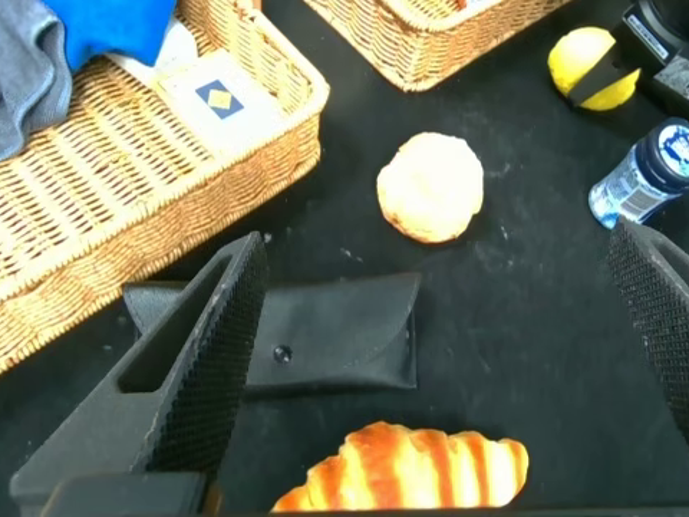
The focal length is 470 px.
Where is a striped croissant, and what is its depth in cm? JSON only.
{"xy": [398, 468], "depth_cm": 23.4}
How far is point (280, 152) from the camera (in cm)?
30.6
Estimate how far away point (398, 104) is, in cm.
39.9
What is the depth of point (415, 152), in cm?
31.8
